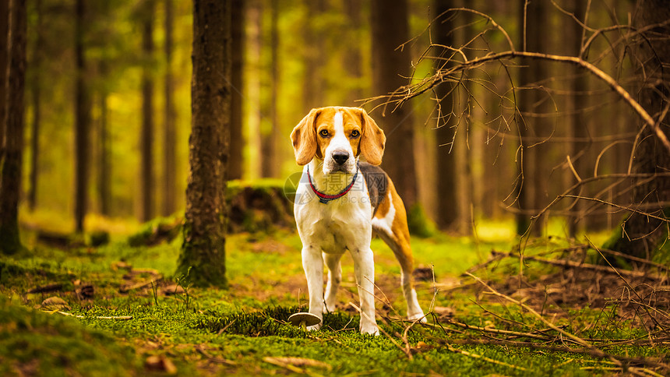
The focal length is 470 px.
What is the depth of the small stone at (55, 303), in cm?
448.4
